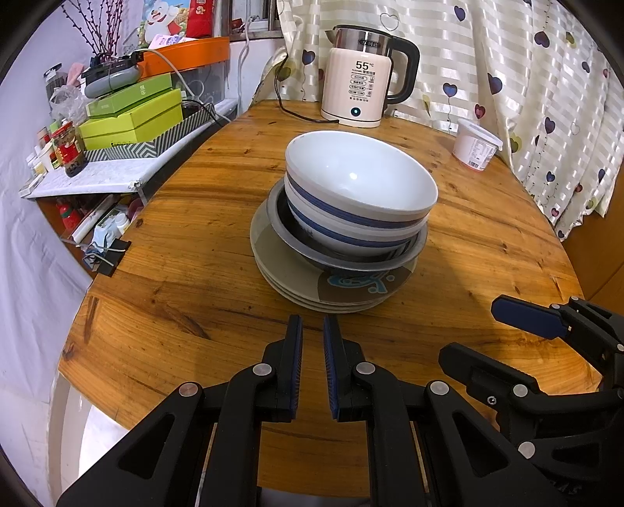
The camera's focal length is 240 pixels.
The straight-line distance between the white tub near (476, 144) and the cream electric kettle near (361, 94) is 0.266 meters.
The distance from the point at (264, 264) to the round wooden table near (187, 250) is 0.105 meters.
From where the picture was taken, the point at (234, 237) is about 0.240 meters away.
The round wooden table near (187, 250) is at a depth of 0.226 meters.
For the grey dish near (347, 259) versus the white tub near (476, 144), closer to the camera is the grey dish.
